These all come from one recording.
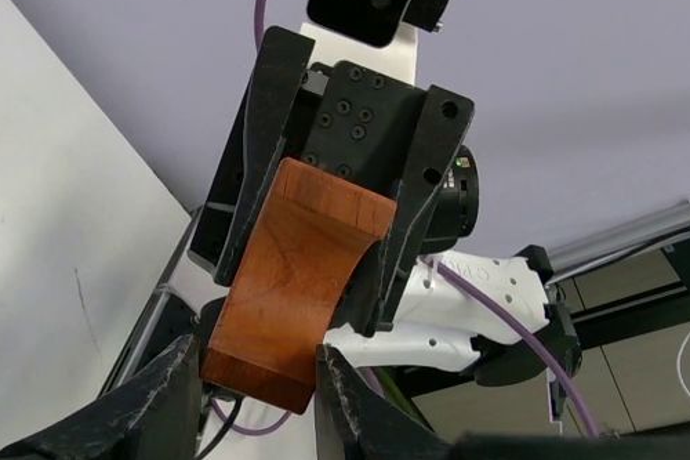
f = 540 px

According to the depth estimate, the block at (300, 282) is 5.7 inches from the camera.
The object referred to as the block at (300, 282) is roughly 2.4 inches long.
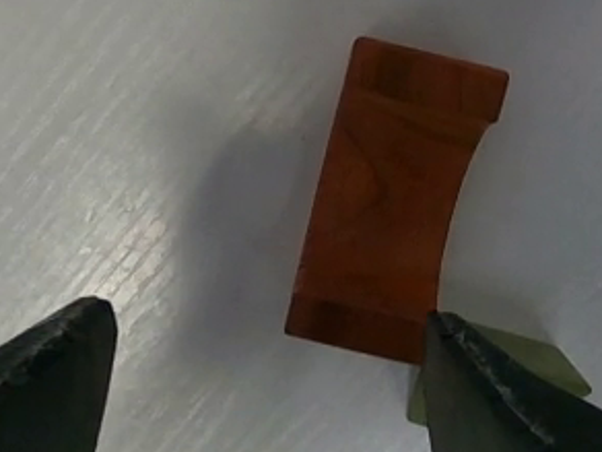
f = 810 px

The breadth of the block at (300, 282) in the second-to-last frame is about 1.1 inches.
